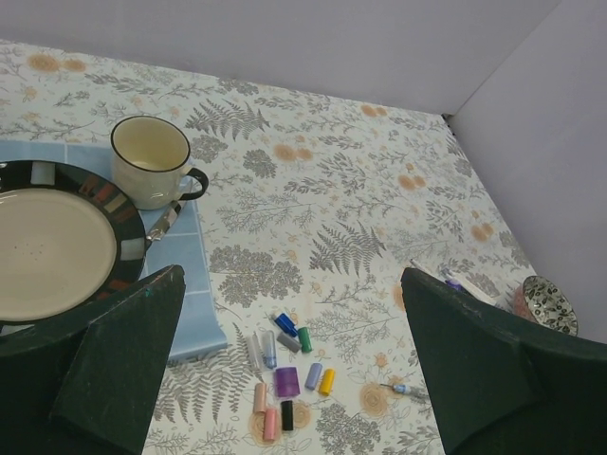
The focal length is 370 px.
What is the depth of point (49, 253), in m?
0.400
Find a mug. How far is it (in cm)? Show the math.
Position in the image: (153, 154)
Opposite edges: (144, 116), (166, 202)
Size in the image = √((166 - 144)² + (202 - 116)²) = 89 px
Actual size ≈ 10.9 cm
Depth = focal length · actual size / size in the image = 370 · 10.9 / 89 = 45.3 cm
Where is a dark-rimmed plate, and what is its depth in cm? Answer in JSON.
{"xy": [72, 232], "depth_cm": 42.1}
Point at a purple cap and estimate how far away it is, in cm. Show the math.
Position in the image: (287, 383)
Opposite edges: (285, 368), (288, 396)
Size in the image = √((288 - 285)² + (396 - 368)²) = 28 px
Actual size ≈ 3.1 cm
Depth = focal length · actual size / size in the image = 370 · 3.1 / 28 = 41.0 cm
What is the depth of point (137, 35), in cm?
59.9
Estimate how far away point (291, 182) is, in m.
0.620
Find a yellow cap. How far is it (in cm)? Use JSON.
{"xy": [329, 374], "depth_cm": 45.8}
